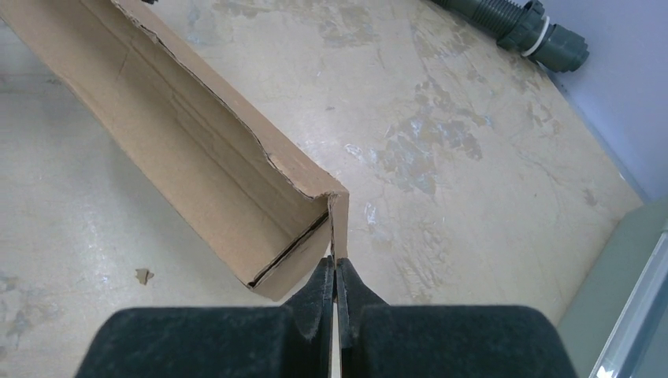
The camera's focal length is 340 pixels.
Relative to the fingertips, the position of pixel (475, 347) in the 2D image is lower.
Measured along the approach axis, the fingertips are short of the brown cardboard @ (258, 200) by 2.5cm.
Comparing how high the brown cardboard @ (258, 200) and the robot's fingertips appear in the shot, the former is higher.
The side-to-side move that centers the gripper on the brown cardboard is 3.6cm to the left.
